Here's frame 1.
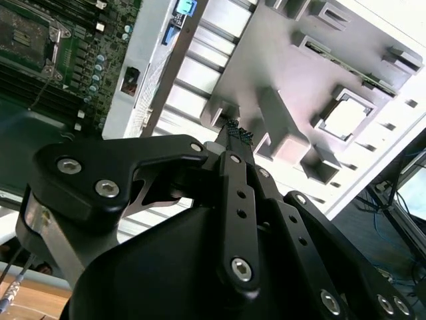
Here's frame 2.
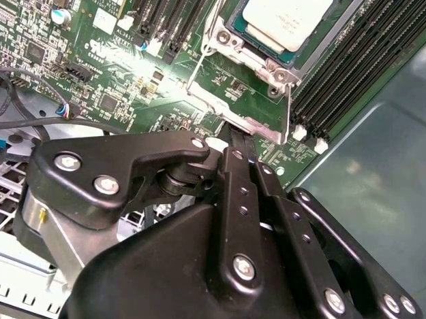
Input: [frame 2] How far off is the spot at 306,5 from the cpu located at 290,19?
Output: 1.1 cm.
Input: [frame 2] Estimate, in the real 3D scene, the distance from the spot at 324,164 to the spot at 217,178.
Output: 13.3 cm.
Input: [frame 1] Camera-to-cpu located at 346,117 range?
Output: 35.1 cm.
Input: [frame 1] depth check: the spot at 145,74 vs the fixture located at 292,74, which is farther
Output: The fixture located at 292,74.
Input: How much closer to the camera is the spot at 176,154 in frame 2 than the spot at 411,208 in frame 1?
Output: 127.8 cm.
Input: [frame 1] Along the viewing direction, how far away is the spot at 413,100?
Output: 36.0 cm.
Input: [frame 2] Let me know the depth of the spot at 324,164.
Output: 21.2 cm.
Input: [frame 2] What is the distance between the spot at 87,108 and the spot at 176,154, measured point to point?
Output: 14.1 cm.
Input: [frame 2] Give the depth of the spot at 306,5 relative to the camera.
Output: 15.8 cm.
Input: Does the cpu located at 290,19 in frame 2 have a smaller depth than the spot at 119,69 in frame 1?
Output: Yes.
